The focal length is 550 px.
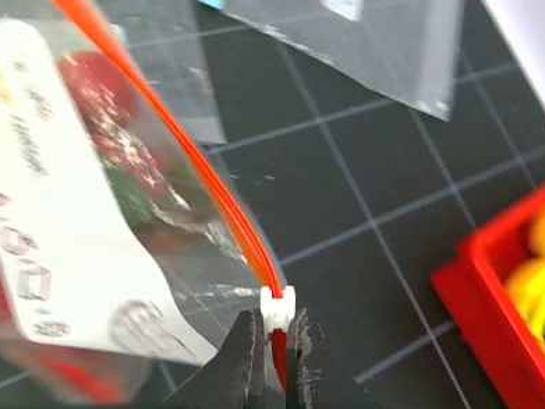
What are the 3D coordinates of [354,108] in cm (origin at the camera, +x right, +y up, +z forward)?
(7.7, 8.9, 51.7)

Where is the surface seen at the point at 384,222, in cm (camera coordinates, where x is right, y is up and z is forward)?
(9.9, -1.7, 48.1)

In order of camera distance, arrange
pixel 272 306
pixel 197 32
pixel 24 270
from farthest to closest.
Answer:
pixel 197 32 > pixel 24 270 > pixel 272 306

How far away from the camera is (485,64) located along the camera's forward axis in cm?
61.4

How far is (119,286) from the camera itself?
16.8 cm

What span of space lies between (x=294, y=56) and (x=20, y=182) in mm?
372

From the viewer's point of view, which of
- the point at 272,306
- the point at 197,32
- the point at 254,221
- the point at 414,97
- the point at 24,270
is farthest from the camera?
the point at 414,97

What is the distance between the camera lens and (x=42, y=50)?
18.0 centimetres

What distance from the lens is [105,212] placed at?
0.170 metres

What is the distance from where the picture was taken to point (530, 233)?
511 millimetres

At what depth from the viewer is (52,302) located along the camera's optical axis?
16.9 cm

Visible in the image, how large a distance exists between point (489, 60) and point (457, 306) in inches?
12.23

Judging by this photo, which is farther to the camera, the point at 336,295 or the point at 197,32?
the point at 197,32

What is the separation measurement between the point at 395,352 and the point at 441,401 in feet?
0.188

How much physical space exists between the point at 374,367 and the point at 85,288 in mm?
310

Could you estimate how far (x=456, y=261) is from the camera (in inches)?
17.27

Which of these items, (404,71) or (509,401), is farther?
(404,71)

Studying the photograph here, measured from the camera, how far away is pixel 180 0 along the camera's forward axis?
0.483 metres

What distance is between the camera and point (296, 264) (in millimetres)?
434

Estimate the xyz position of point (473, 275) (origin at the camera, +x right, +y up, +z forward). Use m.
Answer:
(0.153, -0.054, 0.408)

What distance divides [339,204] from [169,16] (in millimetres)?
212

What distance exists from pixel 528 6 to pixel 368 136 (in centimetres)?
28.8

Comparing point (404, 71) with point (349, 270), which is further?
point (404, 71)
